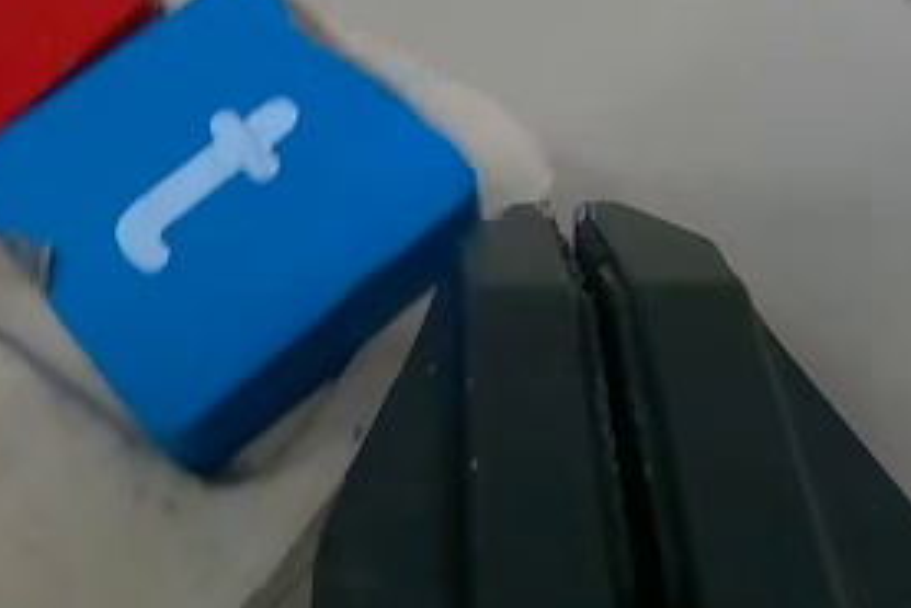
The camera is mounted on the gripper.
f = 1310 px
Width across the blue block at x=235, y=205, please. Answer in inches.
~1.2 inches.
